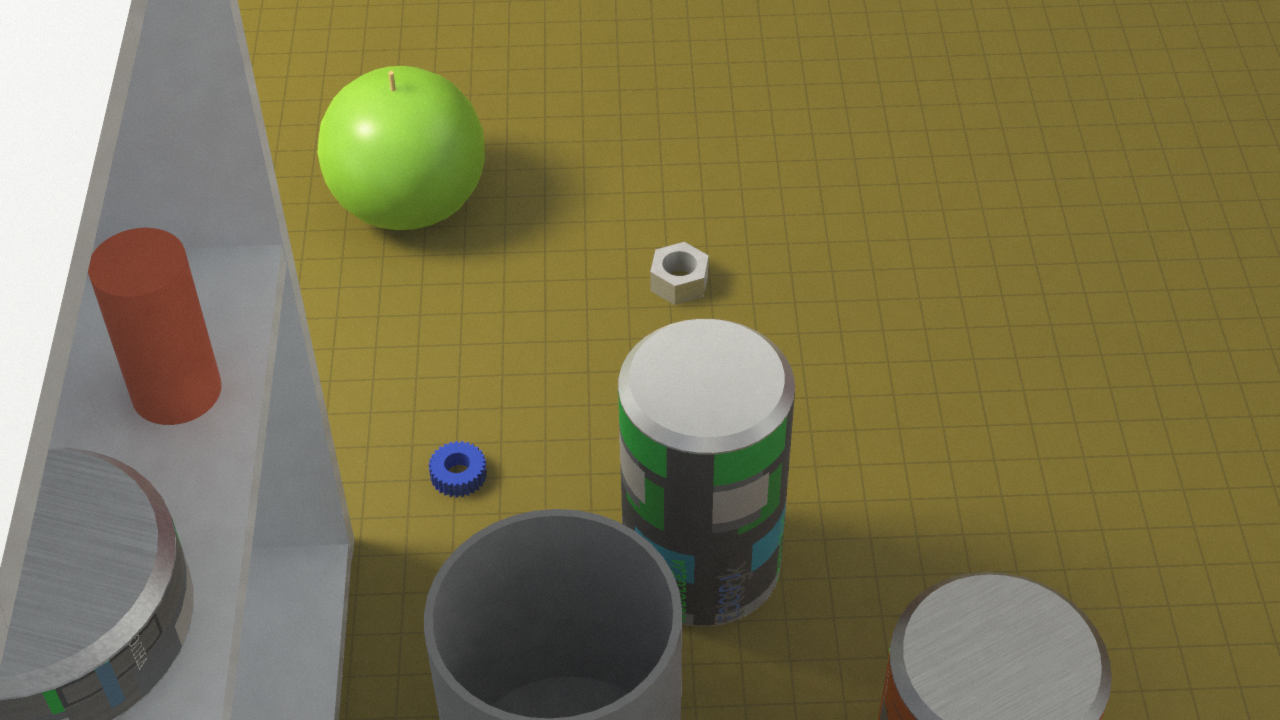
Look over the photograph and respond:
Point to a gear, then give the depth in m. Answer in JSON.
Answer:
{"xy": [461, 479], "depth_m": 0.798}

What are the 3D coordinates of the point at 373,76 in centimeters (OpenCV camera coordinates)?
(-12.7, -13.5, 87.9)

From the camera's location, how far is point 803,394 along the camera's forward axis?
0.839 m

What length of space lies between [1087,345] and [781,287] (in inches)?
5.73

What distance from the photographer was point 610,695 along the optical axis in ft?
2.401

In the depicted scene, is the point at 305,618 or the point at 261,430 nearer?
the point at 261,430

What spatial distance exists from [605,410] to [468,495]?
76 mm

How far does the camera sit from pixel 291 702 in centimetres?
72.4

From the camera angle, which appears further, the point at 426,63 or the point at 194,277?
the point at 426,63

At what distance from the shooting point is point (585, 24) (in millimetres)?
1018

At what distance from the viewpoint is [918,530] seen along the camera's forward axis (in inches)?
31.04

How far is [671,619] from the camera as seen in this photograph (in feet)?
2.113

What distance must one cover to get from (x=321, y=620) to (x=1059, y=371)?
351 millimetres

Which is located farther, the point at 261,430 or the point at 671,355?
the point at 671,355

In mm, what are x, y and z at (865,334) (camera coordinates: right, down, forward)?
(106, -12, 863)

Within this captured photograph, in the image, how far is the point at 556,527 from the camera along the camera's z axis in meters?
0.662

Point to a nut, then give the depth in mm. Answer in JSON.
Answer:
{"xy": [679, 262], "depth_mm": 887}

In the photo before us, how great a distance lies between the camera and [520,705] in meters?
0.729

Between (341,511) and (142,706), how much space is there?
241mm
